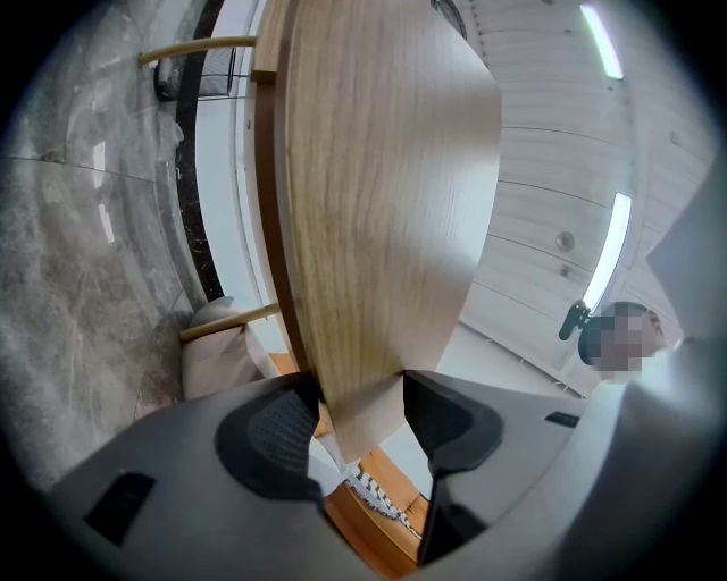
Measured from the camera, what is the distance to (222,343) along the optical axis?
0.39m

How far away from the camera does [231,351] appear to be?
0.38m
